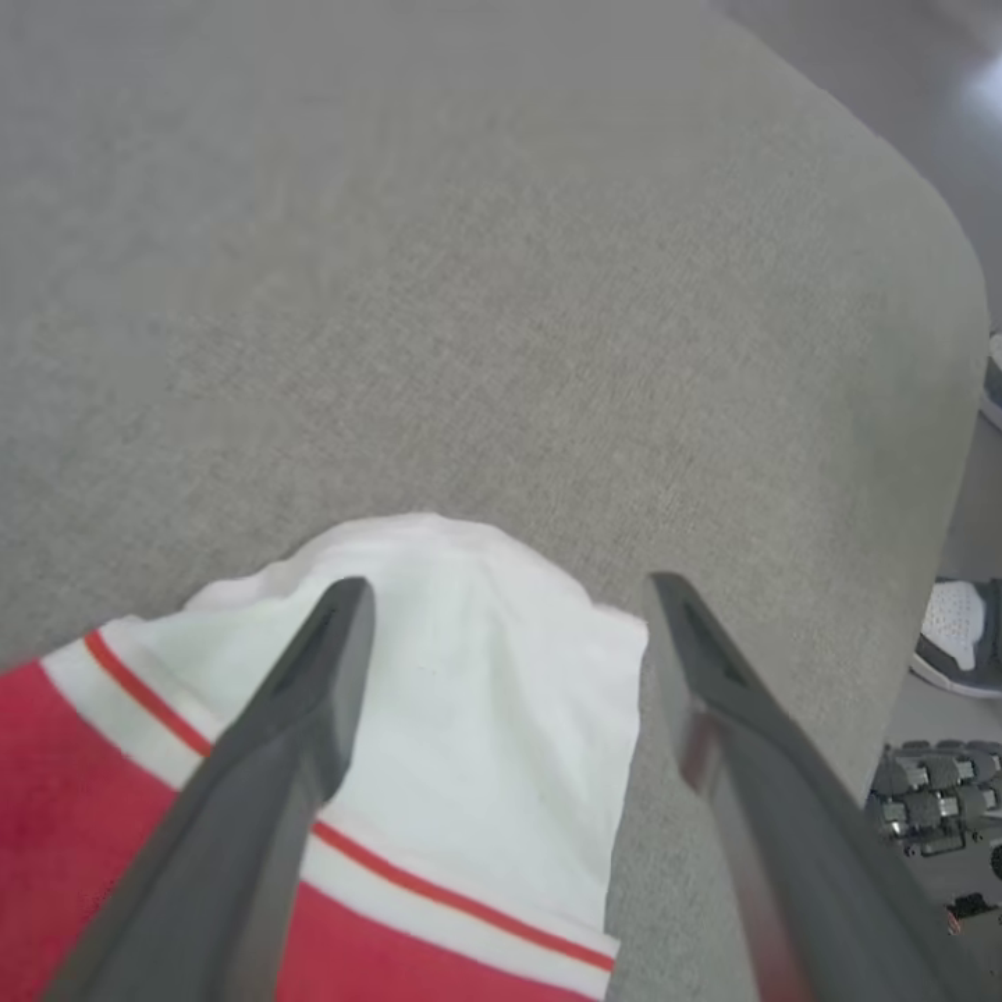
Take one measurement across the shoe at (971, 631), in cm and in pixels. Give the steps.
True size ≈ 11.7 cm
Opposite edges: (970, 696), (973, 584)
Size in pixels = √((973 − 970)² + (696 − 584)²) = 112 px
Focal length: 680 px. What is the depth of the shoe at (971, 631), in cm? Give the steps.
Depth = focal length × true size / size in pixels = 680 × 11.7 / 112 = 71.0 cm
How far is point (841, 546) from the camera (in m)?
0.266
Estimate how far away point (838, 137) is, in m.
0.346
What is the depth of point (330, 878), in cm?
16.5
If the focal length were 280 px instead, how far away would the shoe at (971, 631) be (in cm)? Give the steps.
Depth = focal length × true size / size in pixels = 280 × 11.7 / 112 = 29.2 cm
